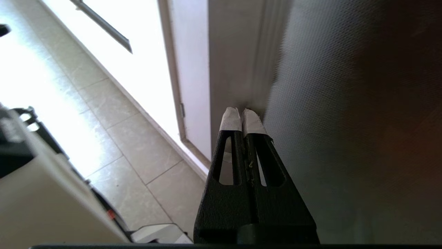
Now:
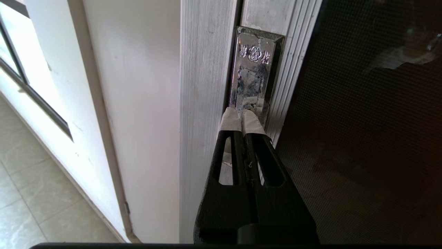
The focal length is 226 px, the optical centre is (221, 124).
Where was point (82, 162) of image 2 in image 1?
[139, 68]
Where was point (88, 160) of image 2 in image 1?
[146, 62]
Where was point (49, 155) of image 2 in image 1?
[107, 76]
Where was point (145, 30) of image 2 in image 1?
out of view
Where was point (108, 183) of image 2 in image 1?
[166, 82]
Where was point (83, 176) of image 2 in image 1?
[140, 87]
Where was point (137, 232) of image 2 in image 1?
[191, 136]
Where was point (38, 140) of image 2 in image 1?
[96, 62]
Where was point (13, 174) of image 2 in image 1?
[80, 89]
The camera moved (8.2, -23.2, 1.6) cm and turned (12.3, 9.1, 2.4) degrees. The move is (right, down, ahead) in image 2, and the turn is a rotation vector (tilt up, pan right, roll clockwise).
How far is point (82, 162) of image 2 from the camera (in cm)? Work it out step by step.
Match in image 1: (139, 68)
Lens distortion: small
With the camera's turn undone = (139, 68) rotated by (-12.3, -9.1, -2.4) degrees = (97, 120)
Shift in y = 120 - 162 = -42 px
Pixels from centre = 120 - 124 = -4 px
Depth = (focal length * move down - pixels from centre * move ahead) / shift = (226 * (-23.2) - (-4) * 1.6) / (-42) = (-5243.2 - (-6.4)) / (-42) = -5236.8 / (-42) = 124.7 cm
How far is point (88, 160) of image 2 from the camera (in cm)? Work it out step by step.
Match in image 1: (146, 62)
Lens distortion: small
With the camera's turn undone = (146, 62) rotated by (-12.3, -9.1, -2.4) degrees = (105, 114)
Shift in y = 114 - 160 = -46 px
Pixels from centre = 114 - 124 = -10 px
Depth = (focal length * move down - pixels from centre * move ahead) / shift = (226 * (-23.2) - (-10) * 1.6) / (-46) = (-5243.2 - (-16)) / (-46) = -5227.2 / (-46) = 113.6 cm
